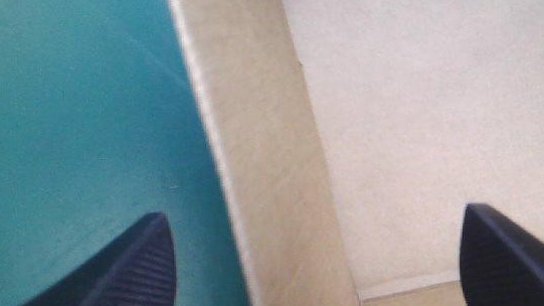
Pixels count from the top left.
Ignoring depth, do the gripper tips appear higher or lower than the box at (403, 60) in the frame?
lower
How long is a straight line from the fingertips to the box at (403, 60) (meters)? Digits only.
0.148
